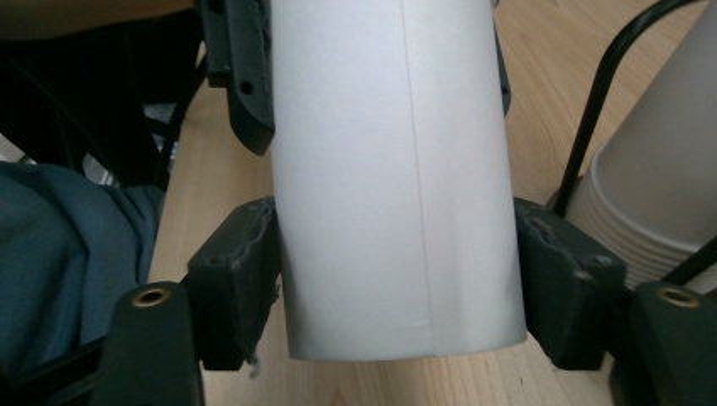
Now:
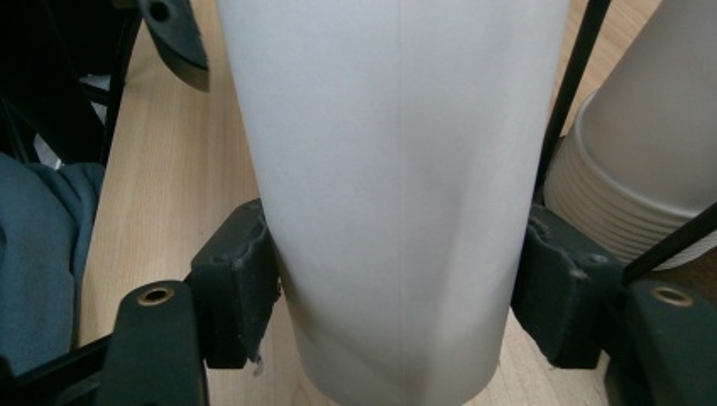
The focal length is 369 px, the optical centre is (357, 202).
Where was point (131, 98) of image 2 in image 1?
[189, 132]
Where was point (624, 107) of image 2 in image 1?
[632, 154]
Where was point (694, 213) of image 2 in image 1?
[697, 248]
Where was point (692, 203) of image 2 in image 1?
[696, 239]
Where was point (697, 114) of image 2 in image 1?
[692, 163]
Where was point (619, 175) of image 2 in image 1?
[630, 212]
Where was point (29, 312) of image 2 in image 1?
[106, 314]
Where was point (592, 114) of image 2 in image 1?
[606, 158]
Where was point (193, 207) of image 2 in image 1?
hidden
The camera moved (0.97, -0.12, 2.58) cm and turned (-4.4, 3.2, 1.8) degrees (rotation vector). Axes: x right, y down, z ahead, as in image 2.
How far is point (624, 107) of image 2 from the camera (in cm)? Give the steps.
In image 1: (632, 154)
Lens distortion: small
With the camera's turn undone = (632, 154) rotated by (4.4, -3.2, -1.8) degrees = (603, 119)
Parallax in x = 603 − 624 = -21 px
Pixels from centre = 603 − 357 = 246 px
Depth = (focal length × move right − pixels from centre × move ahead) / parallax = (369 × 0.97 − 246 × 2.58) / (-21) = (357.93 − 634.68) / (-21) = -276.75 / (-21) = 13.2 cm
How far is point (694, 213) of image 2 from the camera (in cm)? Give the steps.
In image 1: (697, 248)
Lens distortion: small
With the camera's turn undone = (697, 248) rotated by (4.4, -3.2, -1.8) degrees = (660, 208)
Parallax in x = 660 − 694 = -34 px
Pixels from centre = 660 − 357 = 303 px
Depth = (focal length × move right − pixels from centre × move ahead) / parallax = (369 × 0.97 − 303 × 2.58) / (-34) = (357.93 − 781.74) / (-34) = -423.81 / (-34) = 12.5 cm
